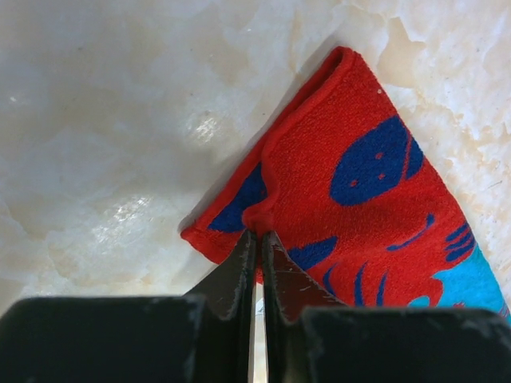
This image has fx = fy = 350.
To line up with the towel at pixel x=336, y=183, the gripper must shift right.
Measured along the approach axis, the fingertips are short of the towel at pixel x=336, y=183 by 1.8 in.
